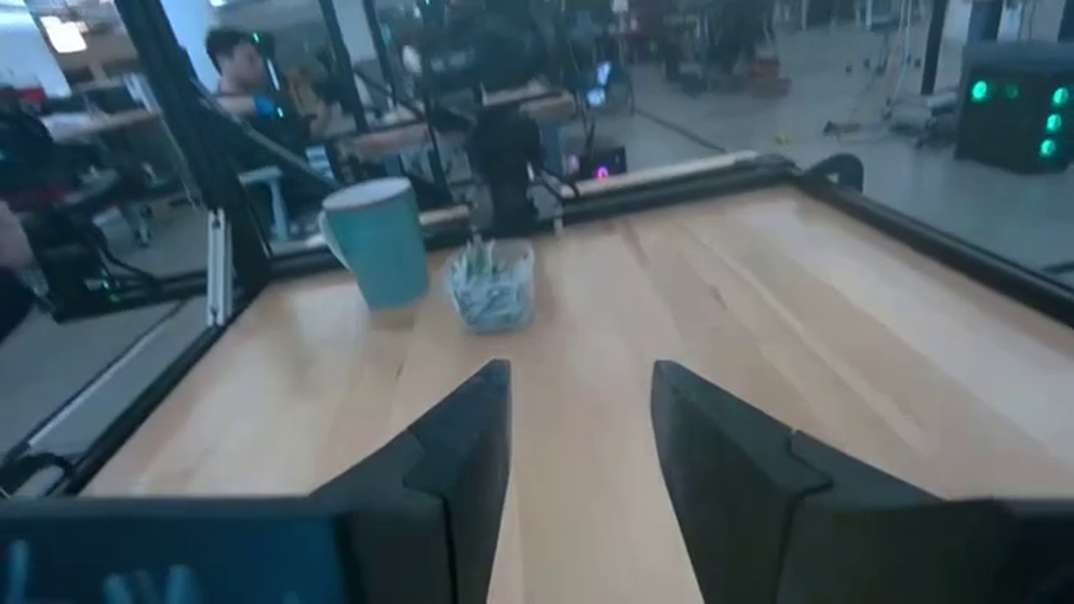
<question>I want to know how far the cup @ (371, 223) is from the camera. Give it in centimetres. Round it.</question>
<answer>56 centimetres</answer>
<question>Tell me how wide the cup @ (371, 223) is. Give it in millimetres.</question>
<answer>96 millimetres</answer>
